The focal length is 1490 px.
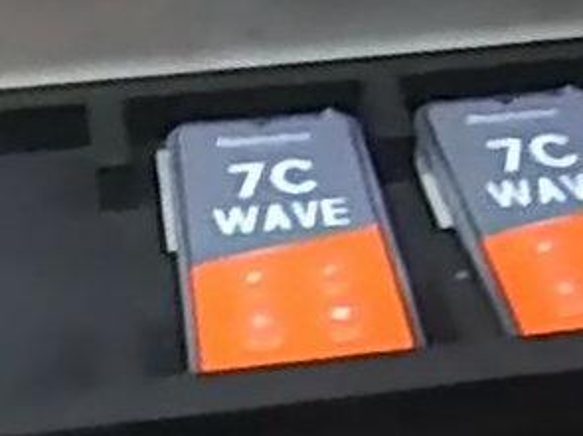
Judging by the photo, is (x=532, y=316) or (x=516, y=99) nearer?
(x=532, y=316)

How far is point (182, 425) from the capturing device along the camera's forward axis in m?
0.47

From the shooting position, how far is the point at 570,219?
21.58 inches

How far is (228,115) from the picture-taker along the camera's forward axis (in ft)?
2.01

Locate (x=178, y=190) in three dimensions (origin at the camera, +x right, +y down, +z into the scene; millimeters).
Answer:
(-43, -11, 571)

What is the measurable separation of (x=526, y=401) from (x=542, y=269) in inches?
2.73

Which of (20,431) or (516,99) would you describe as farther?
(516,99)

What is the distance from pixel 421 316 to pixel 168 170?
13.3cm

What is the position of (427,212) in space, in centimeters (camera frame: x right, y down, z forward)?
(5.2, -0.2, 56.4)

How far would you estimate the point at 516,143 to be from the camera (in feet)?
1.94

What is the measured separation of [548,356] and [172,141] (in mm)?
196

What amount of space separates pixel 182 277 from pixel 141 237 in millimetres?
35

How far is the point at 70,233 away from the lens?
1.790ft

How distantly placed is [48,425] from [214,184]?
0.14 metres

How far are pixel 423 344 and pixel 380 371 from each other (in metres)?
0.02

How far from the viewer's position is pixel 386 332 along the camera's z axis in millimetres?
494

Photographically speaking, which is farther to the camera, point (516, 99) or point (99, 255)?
point (516, 99)

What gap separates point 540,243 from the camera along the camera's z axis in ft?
1.76

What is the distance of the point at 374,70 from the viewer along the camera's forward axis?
0.63 m

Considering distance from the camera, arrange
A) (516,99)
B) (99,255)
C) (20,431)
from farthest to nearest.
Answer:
(516,99), (99,255), (20,431)

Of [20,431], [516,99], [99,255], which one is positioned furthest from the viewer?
[516,99]

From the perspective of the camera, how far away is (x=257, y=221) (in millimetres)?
551

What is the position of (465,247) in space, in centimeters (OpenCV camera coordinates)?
(6.3, 1.1, 53.7)
